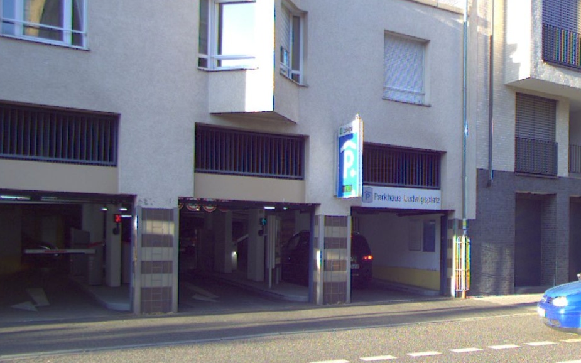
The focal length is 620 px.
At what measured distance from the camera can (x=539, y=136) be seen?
17630 mm

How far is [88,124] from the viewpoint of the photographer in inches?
553

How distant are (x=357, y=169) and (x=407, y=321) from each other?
4763mm

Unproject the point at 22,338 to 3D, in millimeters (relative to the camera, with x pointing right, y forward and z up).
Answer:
(-3902, 9840, -2258)

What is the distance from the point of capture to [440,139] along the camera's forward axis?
15976mm

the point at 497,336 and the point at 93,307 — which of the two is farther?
the point at 93,307

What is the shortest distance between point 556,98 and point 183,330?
43.1ft

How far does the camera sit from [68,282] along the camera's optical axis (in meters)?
17.9

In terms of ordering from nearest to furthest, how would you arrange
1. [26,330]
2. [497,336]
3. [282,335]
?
[497,336] → [282,335] → [26,330]

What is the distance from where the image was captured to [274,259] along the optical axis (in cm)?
1744

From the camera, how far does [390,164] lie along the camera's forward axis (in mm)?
15703

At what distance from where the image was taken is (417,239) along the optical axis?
17.8 metres

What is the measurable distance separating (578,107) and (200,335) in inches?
606

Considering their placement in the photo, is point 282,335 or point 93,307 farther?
point 93,307

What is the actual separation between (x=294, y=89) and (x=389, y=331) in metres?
6.36

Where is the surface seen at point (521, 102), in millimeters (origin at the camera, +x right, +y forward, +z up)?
(6744, 17500, 2254)

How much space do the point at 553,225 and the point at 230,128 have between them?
10.1m

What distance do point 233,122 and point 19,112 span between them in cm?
492

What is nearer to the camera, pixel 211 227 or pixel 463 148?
pixel 463 148

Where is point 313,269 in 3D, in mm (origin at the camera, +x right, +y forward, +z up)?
(545, 14375, -1960)

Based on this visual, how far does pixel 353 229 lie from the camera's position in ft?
58.2

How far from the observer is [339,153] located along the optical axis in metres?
14.2

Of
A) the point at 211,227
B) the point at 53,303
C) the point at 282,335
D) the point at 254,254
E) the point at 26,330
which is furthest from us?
the point at 211,227
